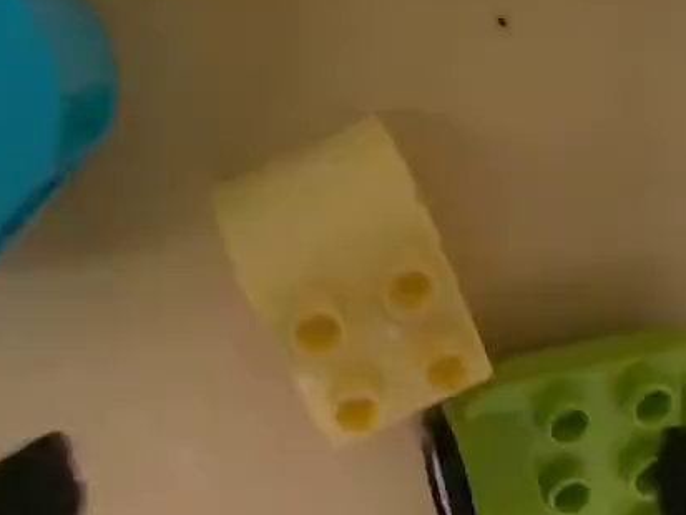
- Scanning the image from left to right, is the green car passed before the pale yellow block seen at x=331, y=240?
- no
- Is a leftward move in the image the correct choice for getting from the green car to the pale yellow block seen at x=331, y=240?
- yes
